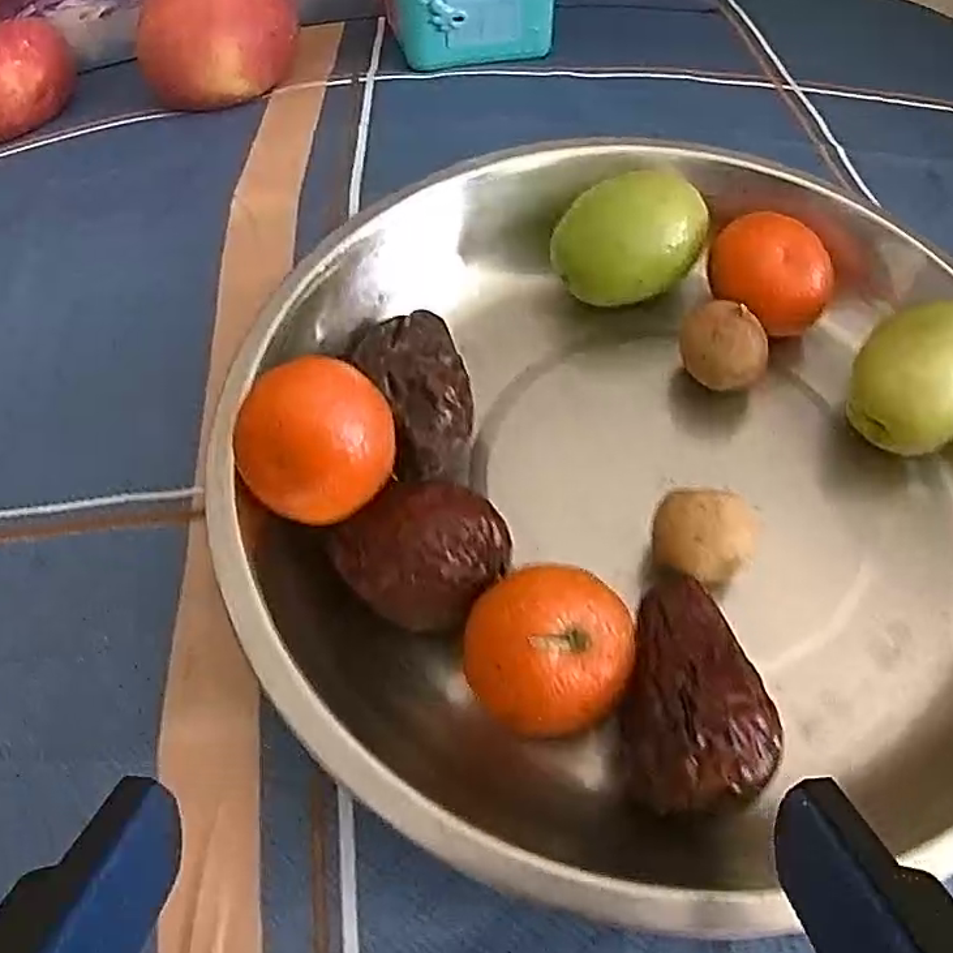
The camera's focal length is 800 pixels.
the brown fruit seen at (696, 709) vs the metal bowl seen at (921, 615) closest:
brown fruit
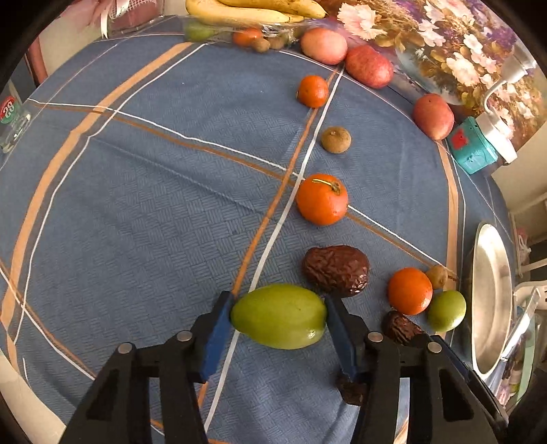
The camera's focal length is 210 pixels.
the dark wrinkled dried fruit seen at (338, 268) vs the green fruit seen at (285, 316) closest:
green fruit
